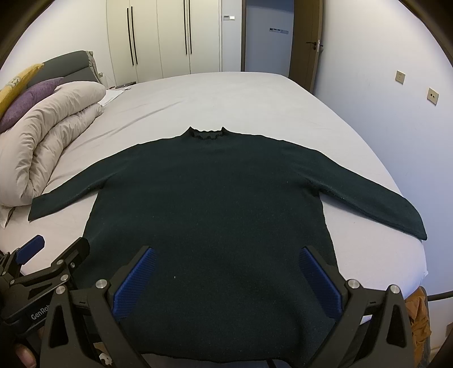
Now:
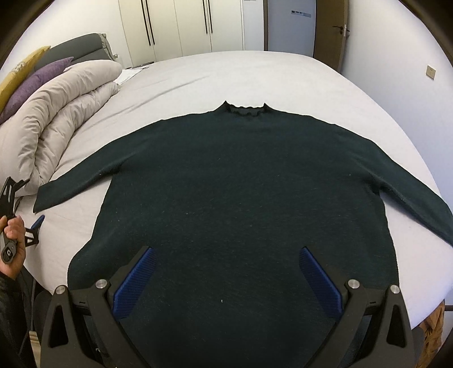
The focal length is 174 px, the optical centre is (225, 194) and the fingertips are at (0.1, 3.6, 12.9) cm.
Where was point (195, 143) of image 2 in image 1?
[162, 163]
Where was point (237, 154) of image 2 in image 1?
[193, 172]
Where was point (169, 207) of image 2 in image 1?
[141, 213]
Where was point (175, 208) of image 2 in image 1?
[145, 214]
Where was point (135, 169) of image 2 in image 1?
[117, 185]
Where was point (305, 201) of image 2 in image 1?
[243, 206]
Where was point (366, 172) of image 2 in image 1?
[304, 179]
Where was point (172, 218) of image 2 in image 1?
[143, 222]
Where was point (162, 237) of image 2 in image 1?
[137, 238]
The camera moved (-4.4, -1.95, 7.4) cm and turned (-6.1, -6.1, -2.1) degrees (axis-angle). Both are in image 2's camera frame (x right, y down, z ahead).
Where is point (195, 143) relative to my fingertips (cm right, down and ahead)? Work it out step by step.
In image 1: (162, 163)
Lens distortion: too large to triangulate
Depth ≈ 29.2 cm
Right of the camera ≈ -5.4 cm
Down from the camera ≈ -9.1 cm
Offset = (right, down, depth) - fingertips = (-5.4, -9.1, 29.2) - (0.1, 3.6, 12.9) = (-5.5, -12.7, 16.3) cm
Between the fingers? no
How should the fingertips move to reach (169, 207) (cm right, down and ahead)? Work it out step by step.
In image 1: (141, 213)
Lens distortion: too large to triangulate
Depth ≈ 21.1 cm
Right of the camera ≈ -7.1 cm
Down from the camera ≈ 1.5 cm
Offset = (right, down, depth) - fingertips = (-7.1, 1.5, 21.1) - (0.1, 3.6, 12.9) = (-7.2, -2.1, 8.2) cm
Between the fingers? no
